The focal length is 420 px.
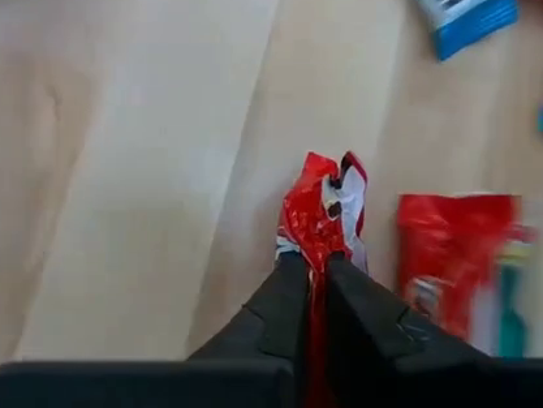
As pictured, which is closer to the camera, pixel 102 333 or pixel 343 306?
pixel 343 306

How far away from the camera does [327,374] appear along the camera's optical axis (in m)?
0.092

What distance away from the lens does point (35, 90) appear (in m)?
0.119

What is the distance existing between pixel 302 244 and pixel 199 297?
0.126ft

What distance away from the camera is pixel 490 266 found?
129 mm

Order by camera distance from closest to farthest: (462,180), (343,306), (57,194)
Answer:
(343,306) → (57,194) → (462,180)

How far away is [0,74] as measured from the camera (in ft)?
0.382

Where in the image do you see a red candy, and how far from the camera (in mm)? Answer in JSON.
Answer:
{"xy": [320, 214], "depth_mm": 115}

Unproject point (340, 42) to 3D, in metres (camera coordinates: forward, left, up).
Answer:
(0.145, -0.024, 0.056)

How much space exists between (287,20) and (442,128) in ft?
0.223

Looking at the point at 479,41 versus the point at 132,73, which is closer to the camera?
the point at 132,73

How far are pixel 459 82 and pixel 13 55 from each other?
0.148m

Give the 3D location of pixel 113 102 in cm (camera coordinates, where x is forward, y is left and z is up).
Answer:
(12.4, 4.6, 3.0)

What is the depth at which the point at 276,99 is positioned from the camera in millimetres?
137

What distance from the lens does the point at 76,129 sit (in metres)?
0.121

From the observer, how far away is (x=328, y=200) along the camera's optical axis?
11.7 centimetres

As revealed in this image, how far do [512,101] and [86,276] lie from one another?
0.539ft

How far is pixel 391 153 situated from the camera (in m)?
0.147
